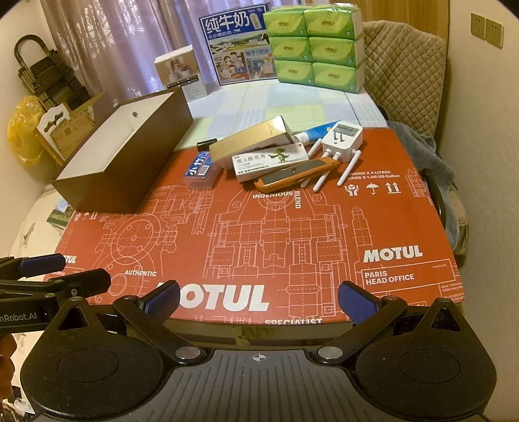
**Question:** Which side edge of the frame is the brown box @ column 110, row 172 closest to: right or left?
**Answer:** left

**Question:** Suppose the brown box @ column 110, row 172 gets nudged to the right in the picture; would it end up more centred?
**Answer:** yes

